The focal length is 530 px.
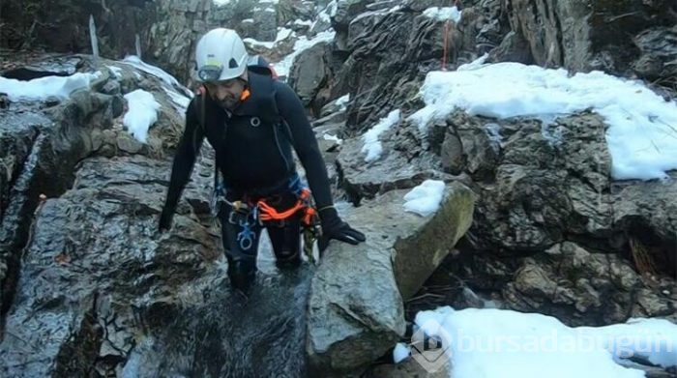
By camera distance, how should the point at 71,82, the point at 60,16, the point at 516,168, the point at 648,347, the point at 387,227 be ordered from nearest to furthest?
the point at 648,347
the point at 387,227
the point at 516,168
the point at 71,82
the point at 60,16

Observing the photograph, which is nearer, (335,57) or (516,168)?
(516,168)

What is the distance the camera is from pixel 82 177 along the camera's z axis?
6.25 meters

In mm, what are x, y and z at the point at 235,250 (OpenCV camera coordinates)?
(-855, 514, 4371)

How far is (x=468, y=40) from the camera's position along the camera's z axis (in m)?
11.2

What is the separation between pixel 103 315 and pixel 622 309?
4419 mm

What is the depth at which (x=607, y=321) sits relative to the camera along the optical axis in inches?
178

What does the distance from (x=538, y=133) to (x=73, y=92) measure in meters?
5.85

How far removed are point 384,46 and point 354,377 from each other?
10.8 m

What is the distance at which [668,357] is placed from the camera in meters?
3.64

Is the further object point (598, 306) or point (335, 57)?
point (335, 57)

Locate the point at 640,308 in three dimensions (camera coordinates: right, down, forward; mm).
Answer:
(2510, 996, 4371)

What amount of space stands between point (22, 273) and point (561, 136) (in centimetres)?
520

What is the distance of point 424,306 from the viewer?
4.58 meters

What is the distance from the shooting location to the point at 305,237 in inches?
216

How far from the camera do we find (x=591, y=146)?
16.6ft

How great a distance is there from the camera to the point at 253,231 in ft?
14.5

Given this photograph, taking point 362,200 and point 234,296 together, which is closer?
point 234,296

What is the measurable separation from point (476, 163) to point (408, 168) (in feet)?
2.92

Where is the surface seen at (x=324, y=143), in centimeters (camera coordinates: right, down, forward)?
(-30, -97, 1123)

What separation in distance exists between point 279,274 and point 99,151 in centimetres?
335

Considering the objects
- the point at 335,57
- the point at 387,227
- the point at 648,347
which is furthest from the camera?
the point at 335,57

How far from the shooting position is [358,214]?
4.95 meters
